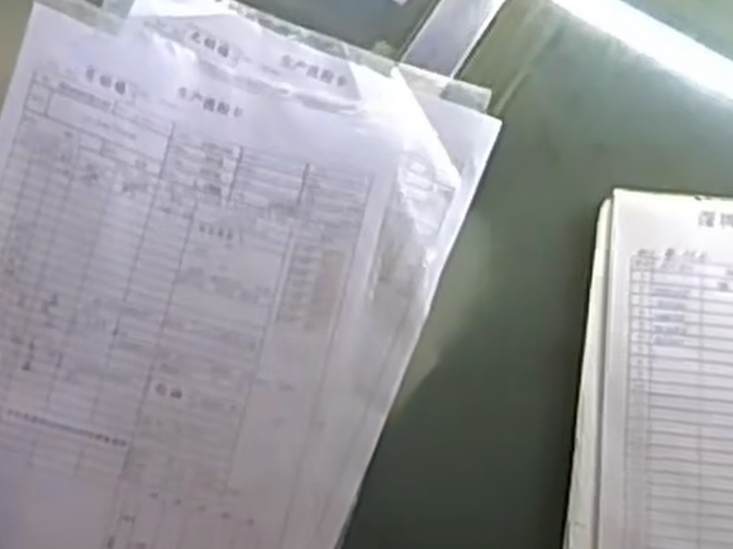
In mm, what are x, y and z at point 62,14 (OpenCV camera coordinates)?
(-153, -132, 473)

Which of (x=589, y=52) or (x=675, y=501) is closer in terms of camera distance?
(x=675, y=501)

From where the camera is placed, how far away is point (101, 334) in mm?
481

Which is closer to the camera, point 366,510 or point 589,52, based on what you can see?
point 366,510

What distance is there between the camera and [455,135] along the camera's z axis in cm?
55.3

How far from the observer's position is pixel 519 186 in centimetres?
55.3

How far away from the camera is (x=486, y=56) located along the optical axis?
0.579 metres

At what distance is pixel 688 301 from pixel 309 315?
0.201m

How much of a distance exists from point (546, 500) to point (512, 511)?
1.9 centimetres

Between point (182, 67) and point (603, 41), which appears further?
point (603, 41)

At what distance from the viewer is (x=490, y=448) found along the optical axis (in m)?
0.525

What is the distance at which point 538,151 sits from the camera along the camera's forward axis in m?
0.563

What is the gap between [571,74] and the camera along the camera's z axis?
586 mm

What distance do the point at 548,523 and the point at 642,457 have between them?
0.059 meters

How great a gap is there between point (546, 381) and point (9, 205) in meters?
0.295

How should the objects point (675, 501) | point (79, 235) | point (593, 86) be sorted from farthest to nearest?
point (593, 86) → point (675, 501) → point (79, 235)

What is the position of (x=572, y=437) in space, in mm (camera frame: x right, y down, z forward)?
(104, 86, 533)

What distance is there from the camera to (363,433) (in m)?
0.505

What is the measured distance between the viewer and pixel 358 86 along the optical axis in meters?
0.548

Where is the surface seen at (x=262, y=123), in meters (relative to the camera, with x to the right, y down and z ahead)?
(-0.058, -0.083, 0.530)

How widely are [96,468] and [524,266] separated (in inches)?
9.98

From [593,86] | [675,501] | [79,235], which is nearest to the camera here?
[79,235]

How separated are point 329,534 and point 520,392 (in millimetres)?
127
